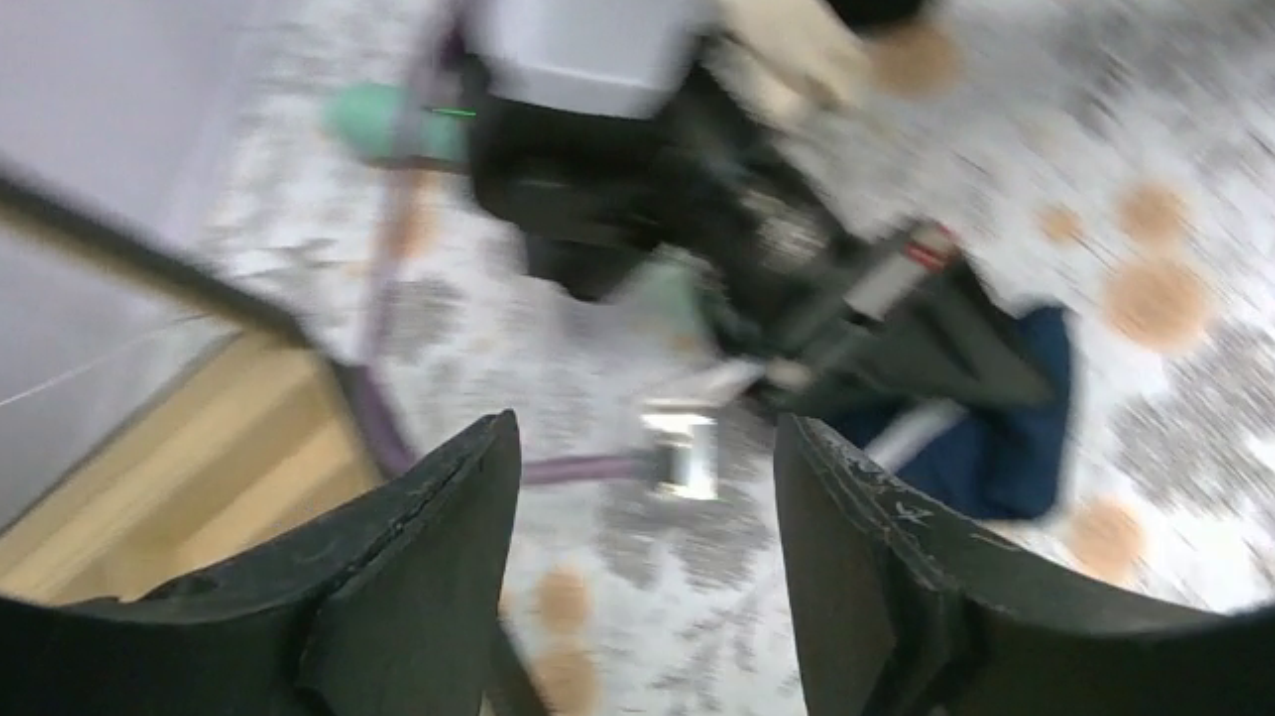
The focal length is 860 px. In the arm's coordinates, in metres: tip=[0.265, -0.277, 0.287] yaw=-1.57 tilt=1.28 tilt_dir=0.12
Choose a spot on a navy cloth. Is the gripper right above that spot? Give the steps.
Navy cloth: pixel (988, 469)
Going straight down, the gripper lands at: (861, 585)
Gap right in the picture ≈ 0.059 m
Gap up in the picture ≈ 0.044 m
Picture right, in the arm's axes = (cos(yaw), sin(yaw)) = (cos(-1.57), sin(-1.57)) = (0.001, -1.000)
Picture up, in the arm's axes = (-sin(yaw), cos(yaw)) = (1.000, 0.001)
Move = gap right × picture right + gap up × picture up = 0.059 × (0.001, -1.000) + 0.044 × (1.000, 0.001) = (0.044, -0.059) m
New position = tip + move = (0.265, -0.277) + (0.044, -0.059) = (0.309, -0.336) m
Length of the move = √(0.044² + (-0.059)²) = 0.074 m
Lined up (within 0.02 m)? 0.074 ≥ 0.02, so no
